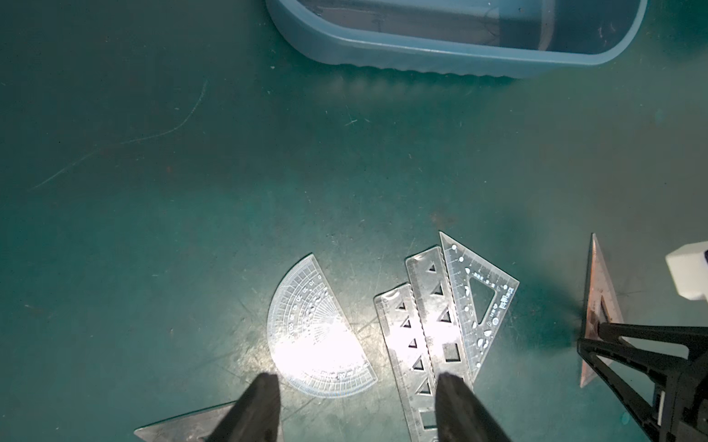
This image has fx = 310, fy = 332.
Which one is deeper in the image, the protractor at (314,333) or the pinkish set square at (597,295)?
pinkish set square
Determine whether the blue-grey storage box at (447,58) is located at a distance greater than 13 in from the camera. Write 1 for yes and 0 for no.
0
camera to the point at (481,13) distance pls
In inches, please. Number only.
9.0
